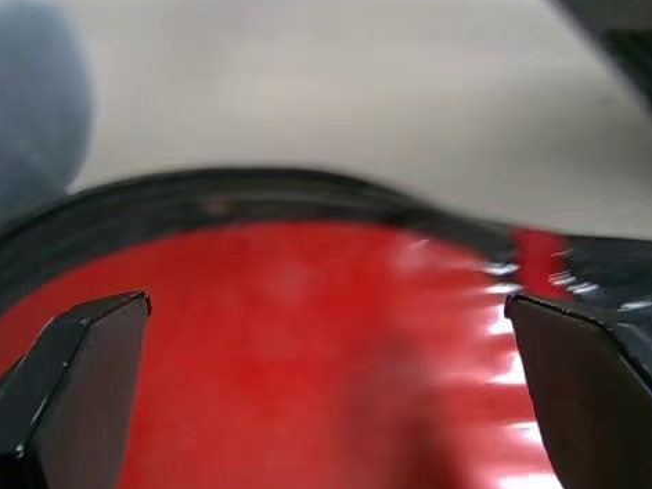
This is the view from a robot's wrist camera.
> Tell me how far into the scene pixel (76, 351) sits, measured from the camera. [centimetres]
About 6.8cm.
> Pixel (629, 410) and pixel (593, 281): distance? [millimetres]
My estimate is 98mm.
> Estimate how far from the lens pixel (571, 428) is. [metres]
Around 0.084m.
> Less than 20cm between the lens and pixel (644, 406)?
yes
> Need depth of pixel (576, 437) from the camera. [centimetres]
Depth: 8.3cm.
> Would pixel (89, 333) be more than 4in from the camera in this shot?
no
